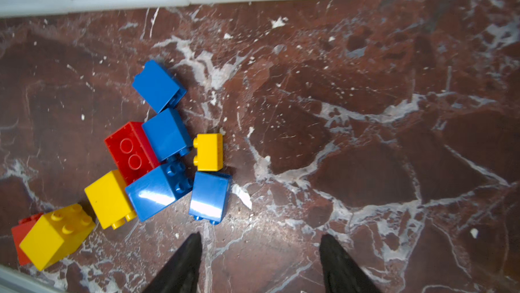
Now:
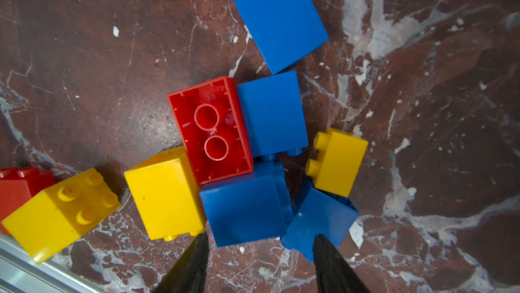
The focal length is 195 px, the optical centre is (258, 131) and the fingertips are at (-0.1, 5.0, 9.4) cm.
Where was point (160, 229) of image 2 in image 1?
[107, 219]
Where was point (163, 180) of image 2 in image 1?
[105, 186]
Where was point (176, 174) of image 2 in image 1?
[112, 180]
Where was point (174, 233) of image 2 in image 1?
[116, 219]
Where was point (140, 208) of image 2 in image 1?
[95, 208]
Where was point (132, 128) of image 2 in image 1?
[96, 169]
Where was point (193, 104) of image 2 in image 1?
[118, 141]
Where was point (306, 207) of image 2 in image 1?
[196, 184]
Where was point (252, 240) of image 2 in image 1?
[160, 209]
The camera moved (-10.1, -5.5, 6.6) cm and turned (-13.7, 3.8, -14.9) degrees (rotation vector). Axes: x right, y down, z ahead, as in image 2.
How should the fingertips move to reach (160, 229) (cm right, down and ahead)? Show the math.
Same point in image 1: (107, 219)
Lens distortion: small
Corrected for the turn = (107, 219) rotated by (13.7, -3.8, 14.9) degrees = (82, 129)
Disparity in y = 129 - 229 = -100 px
Pixels from centre = 129 - 131 = -2 px
Depth = (focal length * move down - pixels from centre * move ahead) / disparity = (195 * (-5.5) - (-2) * 6.6) / (-100) = (-1072.5 - (-13.2)) / (-100) = -1059.3 / (-100) = 10.6 cm
Right of the camera ≈ -5.3 cm
Down from the camera ≈ 5.0 cm
From the fingertips = (right, down, depth) - fingertips = (-5.3, 5.0, 10.6) - (-0.1, 5.0, 9.4) = (-5.2, 0.0, 1.2) cm
Would the fingertips close on that exact spot? no
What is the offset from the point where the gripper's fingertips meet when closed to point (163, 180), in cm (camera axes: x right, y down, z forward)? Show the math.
Same point in image 1: (105, 186)
Lens distortion: small
Corrected for the turn = (105, 186) rotated by (13.7, -3.8, 14.9) degrees = (82, 96)
Disparity in y = 96 - 180 = -84 px
Pixels from centre = 96 - 131 = -35 px
Depth = (focal length * move down - pixels from centre * move ahead) / disparity = (195 * (-5.5) - (-35) * 6.6) / (-84) = (-1072.5 - (-231)) / (-84) = -841.5 / (-84) = 10.0 cm
Right of the camera = (x - centre x) * depth / focal length = (163 - 258) * 10.0 / 195 = -4.9 cm
Down from the camera = (y - centre y) * depth / focal length = (180 - 131) * 10.0 / 195 = 2.5 cm
From the fingertips = (right, down, depth) - fingertips = (-4.9, 2.5, 10.0) - (-0.1, 5.0, 9.4) = (-4.8, -2.5, 0.6) cm
Would the fingertips close on that exact spot? no
